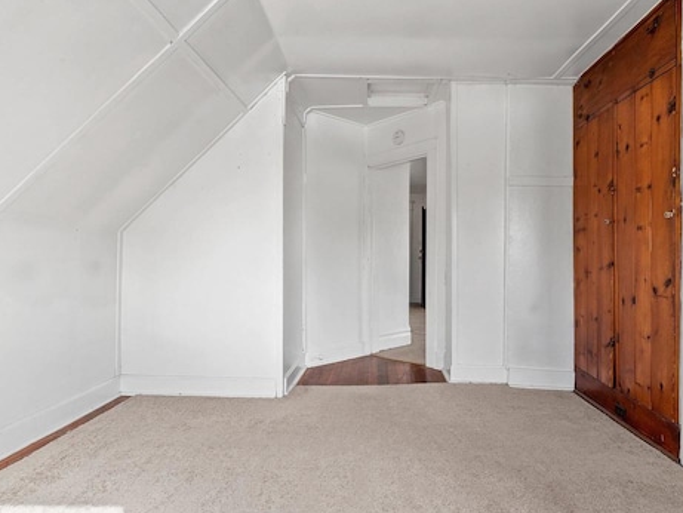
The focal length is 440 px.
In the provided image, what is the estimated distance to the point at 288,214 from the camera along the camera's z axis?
10.7 feet

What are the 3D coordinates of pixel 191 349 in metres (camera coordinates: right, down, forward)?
(-1.01, 0.63, 3.08)

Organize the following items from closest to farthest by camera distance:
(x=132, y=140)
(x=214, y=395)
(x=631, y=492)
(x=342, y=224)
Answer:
(x=631, y=492) < (x=132, y=140) < (x=214, y=395) < (x=342, y=224)

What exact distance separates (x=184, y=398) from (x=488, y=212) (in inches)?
98.1

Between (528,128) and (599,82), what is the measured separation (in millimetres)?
572

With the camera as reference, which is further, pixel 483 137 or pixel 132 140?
pixel 483 137

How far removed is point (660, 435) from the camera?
1.99m

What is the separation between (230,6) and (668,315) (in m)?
2.52

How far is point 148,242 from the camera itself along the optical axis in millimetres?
3133

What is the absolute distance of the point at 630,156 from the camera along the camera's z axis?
7.59 feet

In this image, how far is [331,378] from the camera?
3.41 metres

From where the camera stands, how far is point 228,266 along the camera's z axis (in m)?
3.06

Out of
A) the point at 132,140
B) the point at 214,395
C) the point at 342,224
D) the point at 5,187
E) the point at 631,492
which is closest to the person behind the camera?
the point at 631,492

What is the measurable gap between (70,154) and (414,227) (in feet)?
22.1

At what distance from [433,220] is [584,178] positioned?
3.88ft

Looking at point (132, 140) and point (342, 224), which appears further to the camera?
point (342, 224)

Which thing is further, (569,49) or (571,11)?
(569,49)

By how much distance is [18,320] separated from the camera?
7.44 feet

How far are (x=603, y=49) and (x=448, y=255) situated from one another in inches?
66.1

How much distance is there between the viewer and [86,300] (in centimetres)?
279

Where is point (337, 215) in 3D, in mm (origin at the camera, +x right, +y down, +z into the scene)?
(-27, -367, 4001)

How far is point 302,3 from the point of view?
7.31 feet

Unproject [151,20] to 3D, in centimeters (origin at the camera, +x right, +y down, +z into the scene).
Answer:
(-76, -96, 187)
